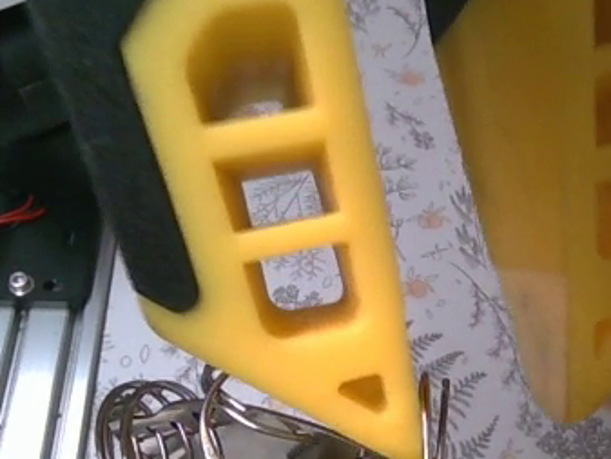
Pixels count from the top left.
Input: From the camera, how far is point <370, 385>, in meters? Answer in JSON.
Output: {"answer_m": 0.083}
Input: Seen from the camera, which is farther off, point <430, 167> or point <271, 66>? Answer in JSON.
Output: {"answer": "point <430, 167>"}
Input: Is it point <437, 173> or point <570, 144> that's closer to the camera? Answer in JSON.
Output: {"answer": "point <570, 144>"}
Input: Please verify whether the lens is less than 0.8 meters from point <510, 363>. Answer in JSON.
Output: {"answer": true}
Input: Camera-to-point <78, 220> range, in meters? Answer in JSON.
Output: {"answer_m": 0.471}
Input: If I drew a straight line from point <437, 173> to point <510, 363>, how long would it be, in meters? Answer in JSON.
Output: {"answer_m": 0.157}
